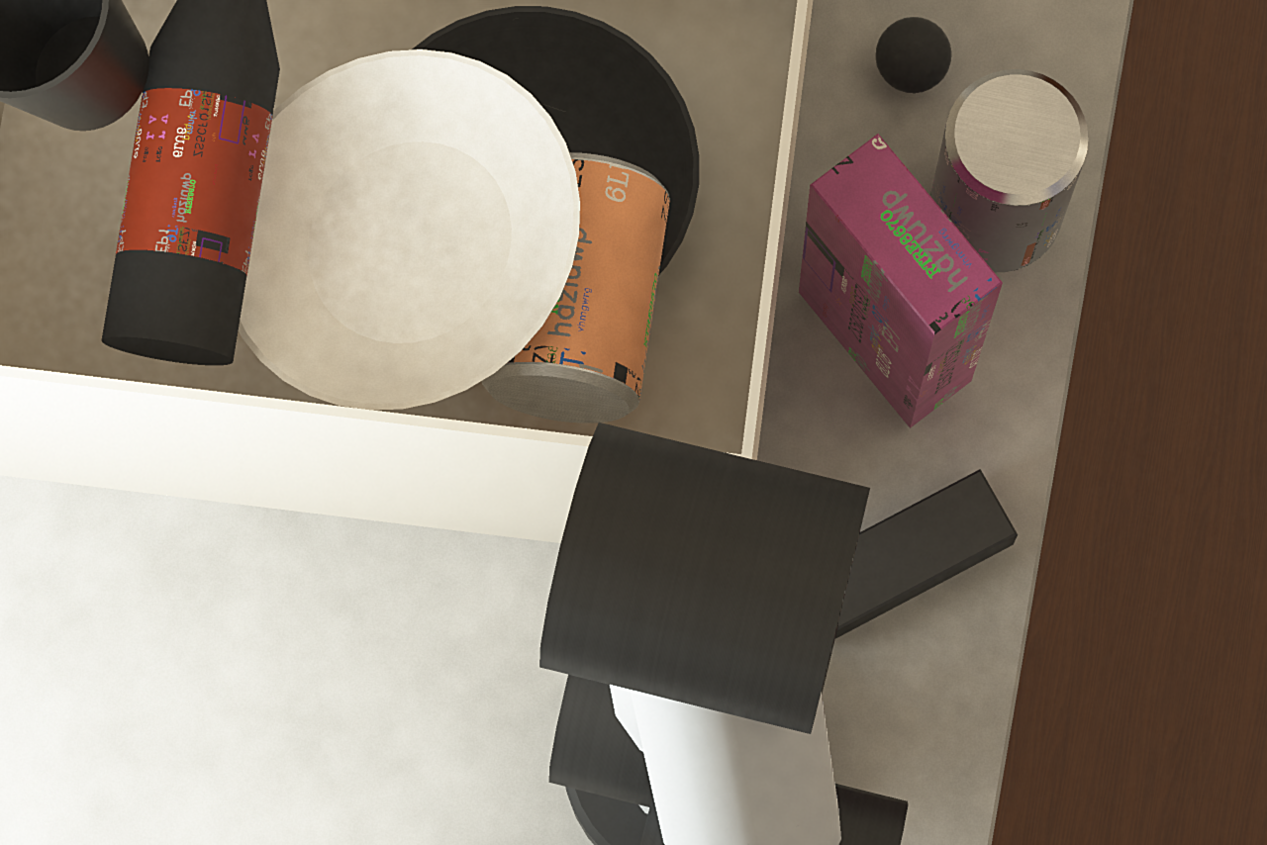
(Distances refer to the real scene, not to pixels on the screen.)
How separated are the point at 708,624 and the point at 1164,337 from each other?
135.0 centimetres

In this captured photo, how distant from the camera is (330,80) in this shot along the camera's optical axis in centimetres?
161.9

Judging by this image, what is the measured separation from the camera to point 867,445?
1692mm

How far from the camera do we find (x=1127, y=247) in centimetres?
255.9

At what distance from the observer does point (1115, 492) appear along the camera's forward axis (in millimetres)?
2517

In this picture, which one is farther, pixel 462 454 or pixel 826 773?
pixel 462 454

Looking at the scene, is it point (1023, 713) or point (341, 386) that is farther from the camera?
point (1023, 713)

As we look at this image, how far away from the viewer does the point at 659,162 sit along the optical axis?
5.580 ft

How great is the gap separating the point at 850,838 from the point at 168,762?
1.287 feet

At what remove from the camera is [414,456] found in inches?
60.32

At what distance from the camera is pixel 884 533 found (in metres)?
1.654

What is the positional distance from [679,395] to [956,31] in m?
0.234

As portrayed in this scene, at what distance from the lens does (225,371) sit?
1.703 meters

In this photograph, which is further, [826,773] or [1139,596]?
[1139,596]

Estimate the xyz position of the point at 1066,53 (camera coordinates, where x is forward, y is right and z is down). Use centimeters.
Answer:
(173.6, 21.7, -18.5)

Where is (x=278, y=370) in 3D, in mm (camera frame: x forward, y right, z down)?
(1585, -162, -24)

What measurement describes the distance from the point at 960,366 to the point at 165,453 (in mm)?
374
